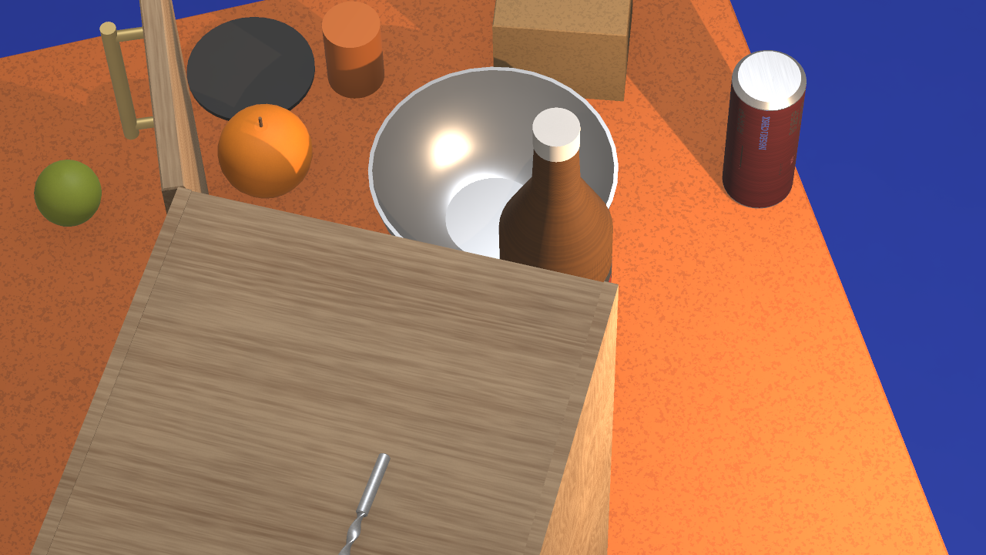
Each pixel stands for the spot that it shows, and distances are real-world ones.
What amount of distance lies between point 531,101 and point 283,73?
0.674 ft

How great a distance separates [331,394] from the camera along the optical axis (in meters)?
1.505

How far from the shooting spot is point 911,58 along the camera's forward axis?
3148mm

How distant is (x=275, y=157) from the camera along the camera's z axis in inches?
78.14

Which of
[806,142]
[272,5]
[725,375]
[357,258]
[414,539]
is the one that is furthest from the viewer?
[806,142]

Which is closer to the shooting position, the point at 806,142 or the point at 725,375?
the point at 725,375

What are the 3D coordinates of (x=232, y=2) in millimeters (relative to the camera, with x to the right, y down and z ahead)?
(-310, -326, 3209)

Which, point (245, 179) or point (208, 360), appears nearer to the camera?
point (208, 360)

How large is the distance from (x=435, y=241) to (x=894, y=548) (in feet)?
1.337

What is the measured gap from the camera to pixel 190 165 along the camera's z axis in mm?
1728

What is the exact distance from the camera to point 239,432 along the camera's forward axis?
1.493 m

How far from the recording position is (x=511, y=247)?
177.9 centimetres

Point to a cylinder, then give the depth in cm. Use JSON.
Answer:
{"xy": [353, 49], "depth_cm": 202.9}

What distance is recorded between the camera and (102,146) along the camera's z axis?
2.062 meters

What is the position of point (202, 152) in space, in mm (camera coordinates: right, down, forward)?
(-222, -95, 2058)

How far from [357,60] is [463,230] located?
15.5 cm

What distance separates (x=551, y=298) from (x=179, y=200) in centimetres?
22.8

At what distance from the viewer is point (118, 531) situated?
146.2 cm

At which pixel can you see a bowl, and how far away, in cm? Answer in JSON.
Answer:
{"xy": [474, 154], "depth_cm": 203.8}
